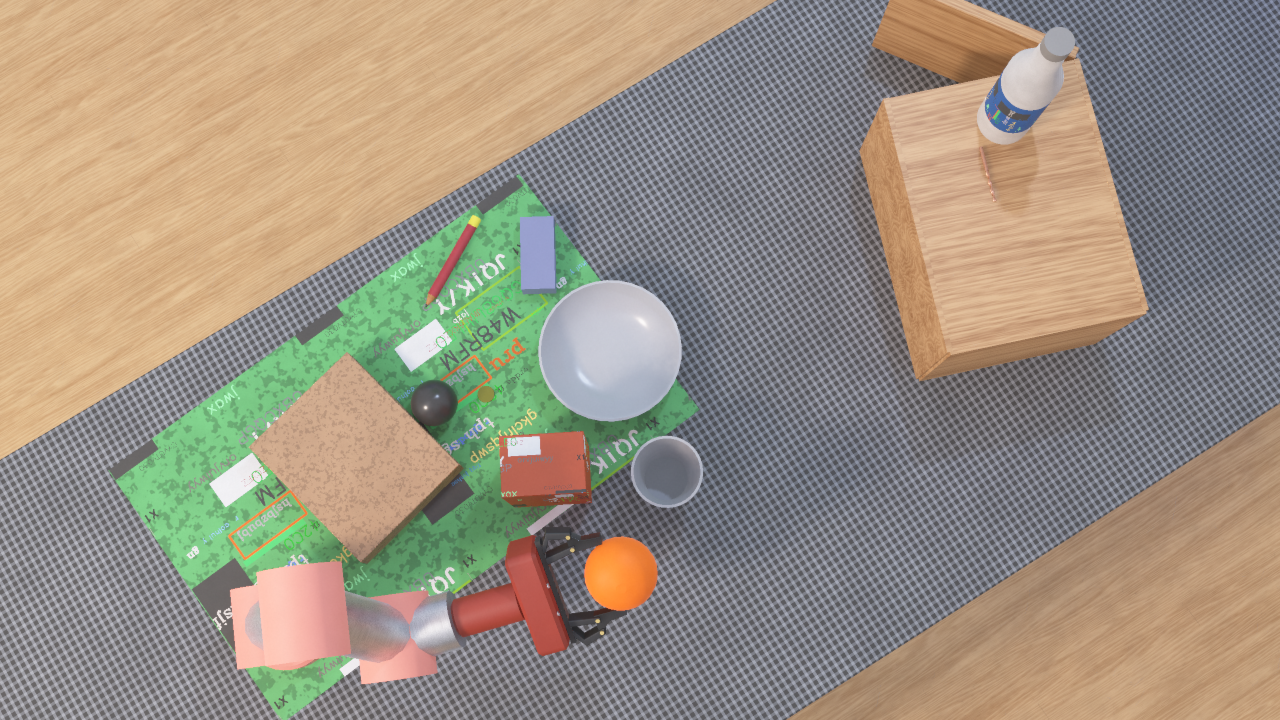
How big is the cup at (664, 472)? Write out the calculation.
Real span ≈ 8.4 cm
Edge pixels: (631, 472), (702, 472)
Span in pixels = 702 − 631 = 71 px
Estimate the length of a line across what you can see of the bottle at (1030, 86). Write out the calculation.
Real span ≈ 5.8 cm
Edge pixels: (1004, 69), (1051, 100)
Span in pixels = √((1051 − 1004)² + (100 − 69)²) = 56 px
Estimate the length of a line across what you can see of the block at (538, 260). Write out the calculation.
Real span ≈ 9.5 cm
Edge pixels: (537, 217), (539, 293)
Span in pixels = √((539 − 537)² + (293 − 217)²) = 76 px
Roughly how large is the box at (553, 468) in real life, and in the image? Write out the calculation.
Real span ≈ 10.0 cm
Edge pixels: (500, 472), (589, 466)
Span in pixels = √((589 − 500)² + (472 − 466)²) = 89 px
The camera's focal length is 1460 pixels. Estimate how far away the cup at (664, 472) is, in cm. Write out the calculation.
Distance = focal length × real span ÷ span in pixels = 1460 × 8.4 ÷ 71 = 172.7 cm
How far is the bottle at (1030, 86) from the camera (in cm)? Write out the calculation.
Distance = focal length × real span ÷ span in pixels = 1460 × 5.8 ÷ 56 = 151.2 cm
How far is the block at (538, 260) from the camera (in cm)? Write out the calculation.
Distance = focal length × real span ÷ span in pixels = 1460 × 9.5 ÷ 76 = 182.5 cm
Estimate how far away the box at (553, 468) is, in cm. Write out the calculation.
Distance = focal length × real span ÷ span in pixels = 1460 × 10.0 ÷ 89 = 164.0 cm
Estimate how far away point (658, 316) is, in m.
1.79
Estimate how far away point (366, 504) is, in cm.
173.1
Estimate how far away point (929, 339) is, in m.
1.68
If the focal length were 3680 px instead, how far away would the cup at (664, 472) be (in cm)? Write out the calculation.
Distance = focal length × real span ÷ span in pixels = 3680 × 8.4 ÷ 71 = 435.4 cm
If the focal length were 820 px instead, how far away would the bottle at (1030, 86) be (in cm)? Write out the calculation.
Distance = focal length × real span ÷ span in pixels = 820 × 5.8 ÷ 56 = 84.9 cm
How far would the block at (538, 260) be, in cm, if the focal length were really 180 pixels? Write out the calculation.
Distance = focal length × real span ÷ span in pixels = 180 × 9.5 ÷ 76 = 22.5 cm
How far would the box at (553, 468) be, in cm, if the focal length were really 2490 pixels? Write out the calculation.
Distance = focal length × real span ÷ span in pixels = 2490 × 10.0 ÷ 89 = 279.8 cm
